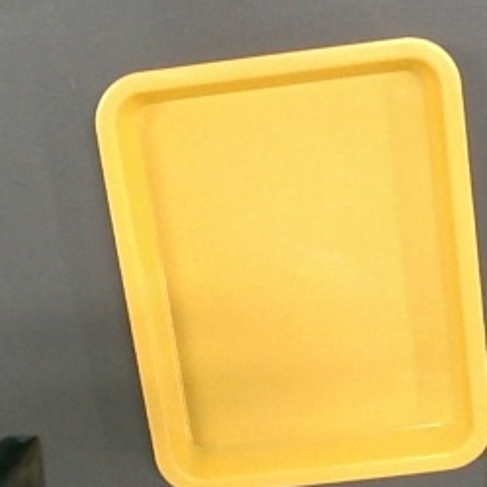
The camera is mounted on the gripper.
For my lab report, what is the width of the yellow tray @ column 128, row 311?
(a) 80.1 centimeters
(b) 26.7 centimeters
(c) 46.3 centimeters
b
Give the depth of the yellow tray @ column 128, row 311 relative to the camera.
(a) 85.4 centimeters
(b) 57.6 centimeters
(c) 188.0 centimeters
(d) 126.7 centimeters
b
